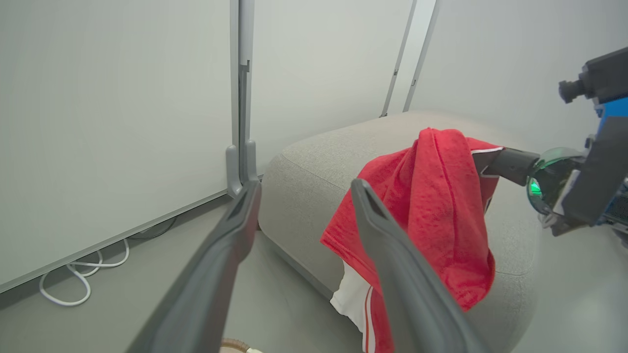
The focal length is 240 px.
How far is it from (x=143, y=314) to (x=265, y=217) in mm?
345

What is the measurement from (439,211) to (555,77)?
131.8 centimetres

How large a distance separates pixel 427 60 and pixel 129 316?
1664 millimetres

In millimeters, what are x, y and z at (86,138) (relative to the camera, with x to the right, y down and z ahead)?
(-480, -64, 484)

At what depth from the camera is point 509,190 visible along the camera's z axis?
0.488 meters

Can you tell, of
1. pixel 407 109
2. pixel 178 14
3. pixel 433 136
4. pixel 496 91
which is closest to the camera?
pixel 433 136

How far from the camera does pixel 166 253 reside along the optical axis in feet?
2.205

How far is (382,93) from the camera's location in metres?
1.466

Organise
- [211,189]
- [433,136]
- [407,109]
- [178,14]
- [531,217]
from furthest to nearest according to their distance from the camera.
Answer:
[407,109]
[211,189]
[178,14]
[531,217]
[433,136]

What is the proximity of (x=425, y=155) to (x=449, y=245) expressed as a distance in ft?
0.263

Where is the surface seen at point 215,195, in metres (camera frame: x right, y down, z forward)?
(-0.340, 0.094, 0.821)

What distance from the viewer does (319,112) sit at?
108.7 centimetres

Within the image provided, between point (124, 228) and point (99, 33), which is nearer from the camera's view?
point (99, 33)

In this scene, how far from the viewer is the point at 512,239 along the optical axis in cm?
36.5

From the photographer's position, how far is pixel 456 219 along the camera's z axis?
19.7cm

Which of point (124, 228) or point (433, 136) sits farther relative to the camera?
point (124, 228)

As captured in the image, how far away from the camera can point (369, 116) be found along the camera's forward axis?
1463mm

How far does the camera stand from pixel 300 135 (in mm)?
1042

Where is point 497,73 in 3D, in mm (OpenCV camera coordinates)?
(892, -463, 1139)

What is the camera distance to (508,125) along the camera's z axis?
117.4 centimetres

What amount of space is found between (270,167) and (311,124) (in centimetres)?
54.2

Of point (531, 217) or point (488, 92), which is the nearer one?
point (531, 217)

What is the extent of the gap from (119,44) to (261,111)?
1.406 ft
